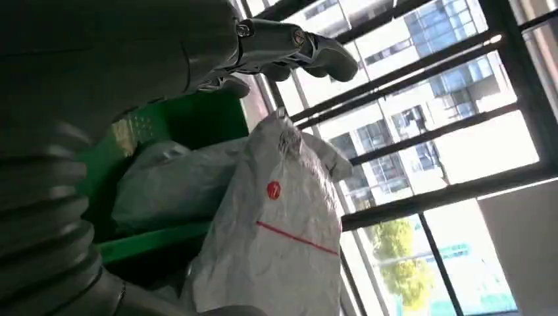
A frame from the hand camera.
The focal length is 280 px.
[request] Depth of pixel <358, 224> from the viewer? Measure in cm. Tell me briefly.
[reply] Close to 134 centimetres.
